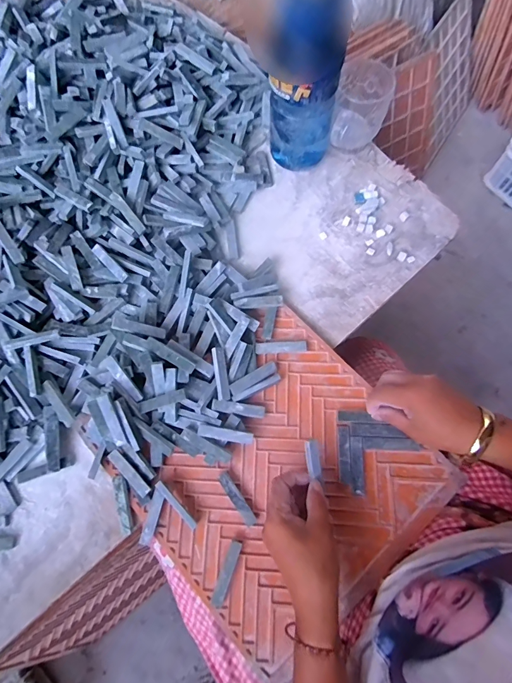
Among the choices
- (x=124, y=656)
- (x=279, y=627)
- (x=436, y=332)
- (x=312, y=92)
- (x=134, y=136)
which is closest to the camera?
(x=279, y=627)

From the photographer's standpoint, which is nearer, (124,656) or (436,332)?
(124,656)

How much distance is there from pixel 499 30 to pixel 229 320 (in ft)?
3.77

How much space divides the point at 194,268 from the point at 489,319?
2.644 feet

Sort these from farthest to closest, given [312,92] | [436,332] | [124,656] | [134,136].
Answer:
[436,332], [124,656], [134,136], [312,92]

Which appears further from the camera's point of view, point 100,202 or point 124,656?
point 124,656

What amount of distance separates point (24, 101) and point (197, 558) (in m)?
0.60

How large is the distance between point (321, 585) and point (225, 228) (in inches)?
16.77

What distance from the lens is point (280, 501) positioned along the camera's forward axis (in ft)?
1.19

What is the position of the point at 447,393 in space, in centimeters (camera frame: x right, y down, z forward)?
(19.0, 5.1, 36.9)

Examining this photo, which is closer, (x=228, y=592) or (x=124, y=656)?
(x=228, y=592)

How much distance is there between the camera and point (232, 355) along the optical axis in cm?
45.8

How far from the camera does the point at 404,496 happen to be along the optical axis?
41.2cm

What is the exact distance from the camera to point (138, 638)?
729 millimetres

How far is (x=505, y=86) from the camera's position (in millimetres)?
1070

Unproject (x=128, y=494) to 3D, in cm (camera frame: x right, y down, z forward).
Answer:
(-14.5, 17.4, 42.3)

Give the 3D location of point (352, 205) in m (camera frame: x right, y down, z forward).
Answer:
(0.137, -0.193, 0.526)

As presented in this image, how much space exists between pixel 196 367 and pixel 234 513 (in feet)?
0.56

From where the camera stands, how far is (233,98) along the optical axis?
0.54 m

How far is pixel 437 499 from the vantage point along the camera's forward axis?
410mm

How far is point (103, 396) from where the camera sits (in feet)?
1.34

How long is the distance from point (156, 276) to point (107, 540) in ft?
1.05

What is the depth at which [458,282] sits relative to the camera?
3.187 ft
